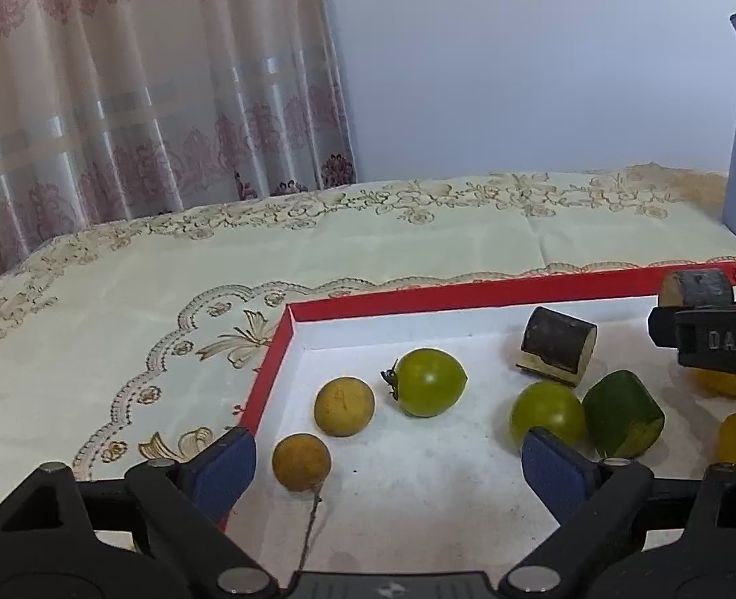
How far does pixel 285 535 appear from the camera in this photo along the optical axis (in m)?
0.199

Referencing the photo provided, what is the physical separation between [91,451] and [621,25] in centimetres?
118.4

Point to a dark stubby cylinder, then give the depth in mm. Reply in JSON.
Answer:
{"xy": [557, 347], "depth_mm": 238}

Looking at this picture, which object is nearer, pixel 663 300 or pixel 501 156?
pixel 663 300

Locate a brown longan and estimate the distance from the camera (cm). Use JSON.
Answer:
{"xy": [302, 462], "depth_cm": 21.0}

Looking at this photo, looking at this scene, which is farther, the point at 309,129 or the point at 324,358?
the point at 309,129

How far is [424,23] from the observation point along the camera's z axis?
1061 mm

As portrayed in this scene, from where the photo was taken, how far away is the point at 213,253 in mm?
486

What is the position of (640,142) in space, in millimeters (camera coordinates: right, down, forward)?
(637, -376, 999)

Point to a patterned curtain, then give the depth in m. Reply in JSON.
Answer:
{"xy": [63, 73], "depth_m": 0.712}

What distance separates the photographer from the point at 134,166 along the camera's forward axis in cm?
90.2

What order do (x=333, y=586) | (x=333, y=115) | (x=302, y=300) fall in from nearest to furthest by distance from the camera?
(x=333, y=586) → (x=302, y=300) → (x=333, y=115)

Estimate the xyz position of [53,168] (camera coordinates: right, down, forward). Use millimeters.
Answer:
(-562, -236, 734)

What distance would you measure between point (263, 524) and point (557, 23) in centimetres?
113.4

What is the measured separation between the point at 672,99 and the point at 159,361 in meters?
1.143

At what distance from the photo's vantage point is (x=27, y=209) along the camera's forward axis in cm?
74.3

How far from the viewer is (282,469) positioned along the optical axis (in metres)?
0.211

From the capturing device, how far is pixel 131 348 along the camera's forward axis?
357 mm

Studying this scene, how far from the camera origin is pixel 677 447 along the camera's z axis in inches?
7.84

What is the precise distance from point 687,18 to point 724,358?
1.098 meters
